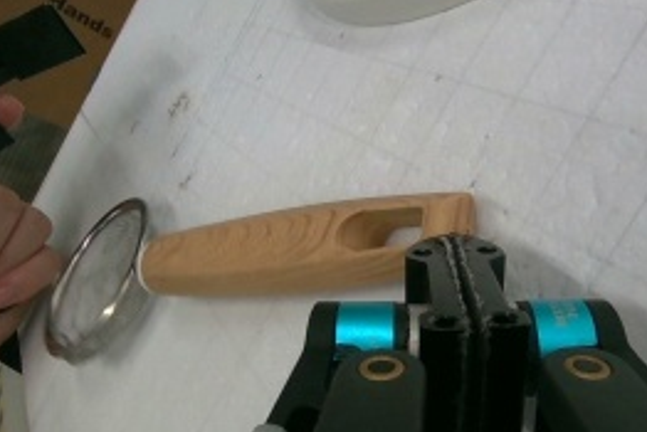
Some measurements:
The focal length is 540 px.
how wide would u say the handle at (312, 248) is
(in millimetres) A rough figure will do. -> 19 mm
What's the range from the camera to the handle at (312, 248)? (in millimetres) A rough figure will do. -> 119 mm
